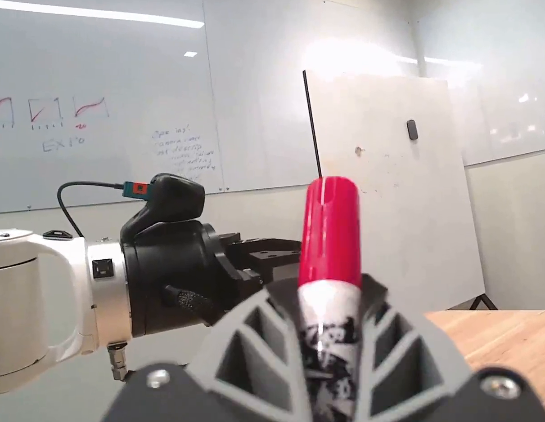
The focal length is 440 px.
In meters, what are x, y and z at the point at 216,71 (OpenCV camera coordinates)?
(-0.308, -0.730, 2.275)

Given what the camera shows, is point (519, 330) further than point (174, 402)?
Yes

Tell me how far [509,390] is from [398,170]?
8.371 ft

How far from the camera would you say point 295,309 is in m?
0.118

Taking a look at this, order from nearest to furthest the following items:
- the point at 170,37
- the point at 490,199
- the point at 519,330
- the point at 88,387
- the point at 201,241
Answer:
the point at 201,241 < the point at 519,330 < the point at 88,387 < the point at 170,37 < the point at 490,199

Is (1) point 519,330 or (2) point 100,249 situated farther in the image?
(1) point 519,330

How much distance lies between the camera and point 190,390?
3.17 inches

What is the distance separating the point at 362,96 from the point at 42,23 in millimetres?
1634

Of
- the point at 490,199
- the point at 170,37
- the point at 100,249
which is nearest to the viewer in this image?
the point at 100,249

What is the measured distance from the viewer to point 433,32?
306.0cm

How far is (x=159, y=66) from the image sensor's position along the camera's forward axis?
2121mm

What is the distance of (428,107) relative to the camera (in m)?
2.687

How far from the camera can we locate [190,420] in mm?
73

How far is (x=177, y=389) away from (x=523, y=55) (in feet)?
10.061

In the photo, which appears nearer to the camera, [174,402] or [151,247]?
[174,402]

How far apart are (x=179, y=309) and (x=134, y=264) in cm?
4.3

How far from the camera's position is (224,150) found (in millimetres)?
2262

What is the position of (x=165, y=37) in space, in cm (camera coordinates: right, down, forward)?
(-54.7, -86.3, 215.1)

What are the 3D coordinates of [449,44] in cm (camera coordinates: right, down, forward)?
(127.2, -121.2, 295.4)

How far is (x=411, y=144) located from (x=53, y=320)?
6.843 feet

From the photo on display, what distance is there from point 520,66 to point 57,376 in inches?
118.15

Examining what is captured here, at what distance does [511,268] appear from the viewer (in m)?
2.757

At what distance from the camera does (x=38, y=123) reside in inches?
72.35
